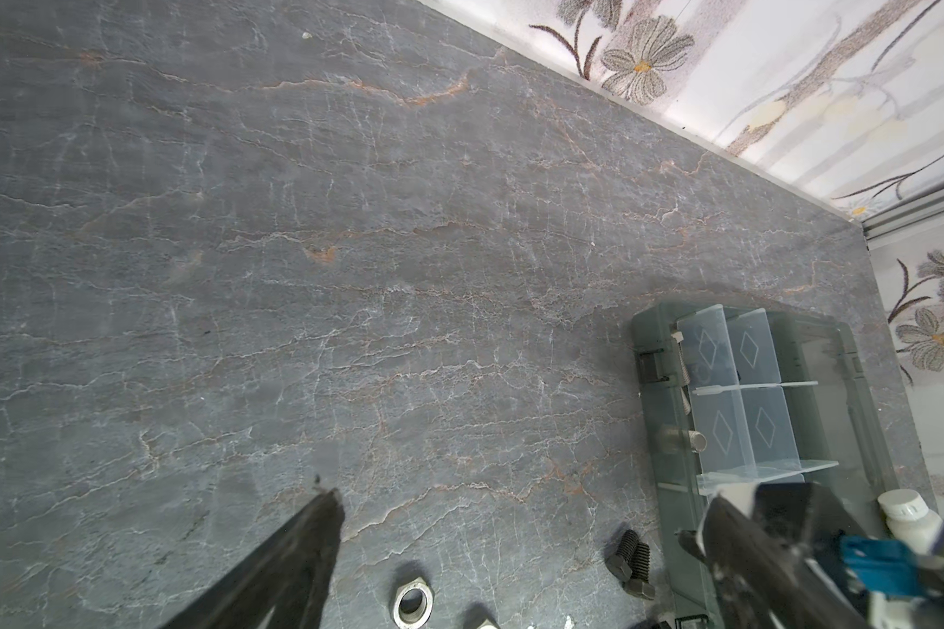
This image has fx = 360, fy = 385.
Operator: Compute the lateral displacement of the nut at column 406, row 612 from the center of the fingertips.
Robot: left by 6.8 centimeters
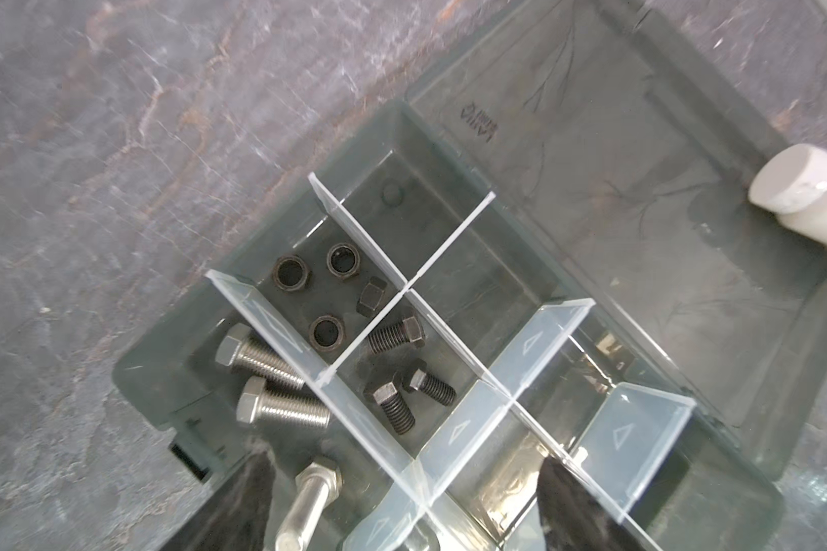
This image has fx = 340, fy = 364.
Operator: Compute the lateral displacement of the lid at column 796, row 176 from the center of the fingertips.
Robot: right by 23.8 centimeters
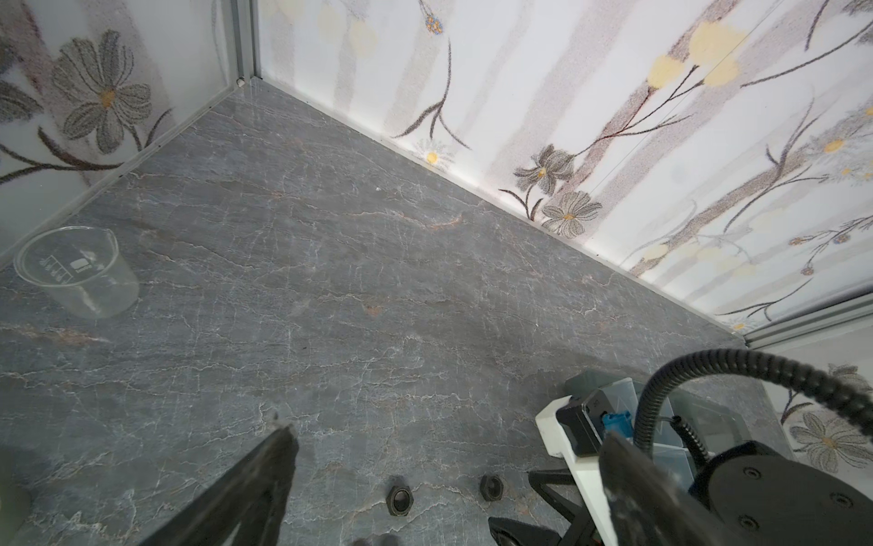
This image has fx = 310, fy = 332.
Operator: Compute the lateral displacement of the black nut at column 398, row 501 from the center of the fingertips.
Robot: left by 4.0 centimeters
